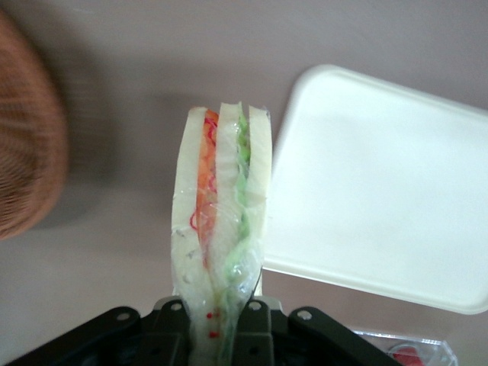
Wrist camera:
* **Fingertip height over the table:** 20.6 cm.
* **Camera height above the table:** 32.9 cm.
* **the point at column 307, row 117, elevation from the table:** 0.0 cm.
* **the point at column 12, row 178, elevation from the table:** 3.1 cm.
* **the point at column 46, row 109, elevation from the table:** 5.2 cm.
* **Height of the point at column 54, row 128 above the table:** 5.2 cm.
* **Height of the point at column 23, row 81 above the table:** 5.0 cm.
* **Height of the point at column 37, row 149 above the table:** 4.0 cm.
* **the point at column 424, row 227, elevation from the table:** 0.0 cm.
